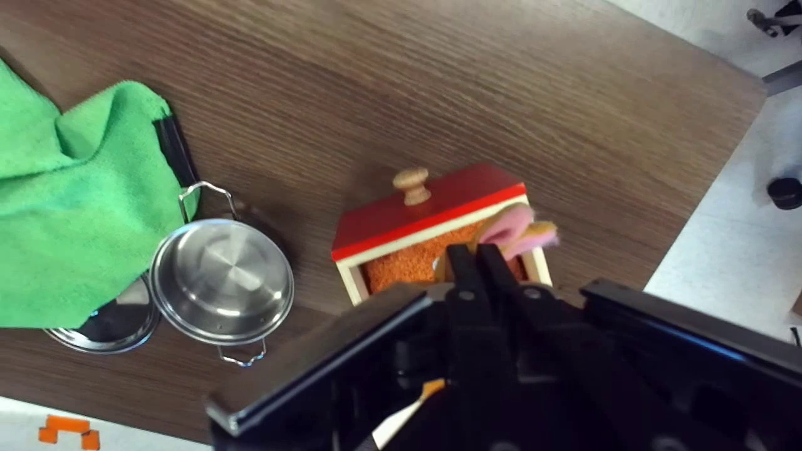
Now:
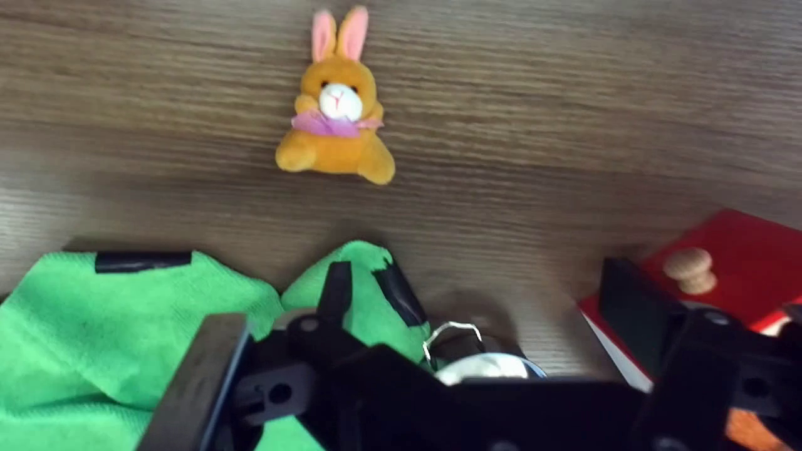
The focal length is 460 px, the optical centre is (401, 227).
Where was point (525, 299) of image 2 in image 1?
[294, 193]
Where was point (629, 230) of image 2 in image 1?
[396, 154]
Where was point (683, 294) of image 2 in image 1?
[403, 205]
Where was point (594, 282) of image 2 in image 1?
[359, 196]
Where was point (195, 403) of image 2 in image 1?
on the gripper
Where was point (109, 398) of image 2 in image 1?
out of view
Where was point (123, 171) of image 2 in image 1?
out of view
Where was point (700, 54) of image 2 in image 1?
[471, 7]
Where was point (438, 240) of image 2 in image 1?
[220, 110]
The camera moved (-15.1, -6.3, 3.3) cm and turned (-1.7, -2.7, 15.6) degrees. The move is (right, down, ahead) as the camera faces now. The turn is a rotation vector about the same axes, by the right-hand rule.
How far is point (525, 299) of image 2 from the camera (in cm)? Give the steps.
Same point in image 1: (294, 193)
Lens distortion: small
Without the rotation = (294, 193) rotated by (1.7, 2.7, -15.6) degrees = (309, 207)
Parallax in x = 309 − 525 = -216 px
Pixels from centre = 309 − 401 = -92 px
Depth = (focal length × move right − pixels from centre × move ahead) / parallax = (460 × (-15.1) − (-92) × 3.3) / (-216) = (-6946 − (-303.6)) / (-216) = -6642.4 / (-216) = 30.8 cm
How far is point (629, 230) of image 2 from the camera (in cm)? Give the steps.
Same point in image 1: (396, 154)
Lens distortion: small
Without the rotation = (396, 154) rotated by (1.7, 2.7, -15.6) degrees = (396, 141)
Parallax in x = 396 − 629 = -233 px
Pixels from centre = 396 − 401 = -5 px
Depth = (focal length × move right − pixels from centre × move ahead) / parallax = (460 × (-15.1) − (-5) × 3.3) / (-233) = (-6946 − (-16.5)) / (-233) = -6929.5 / (-233) = 29.7 cm
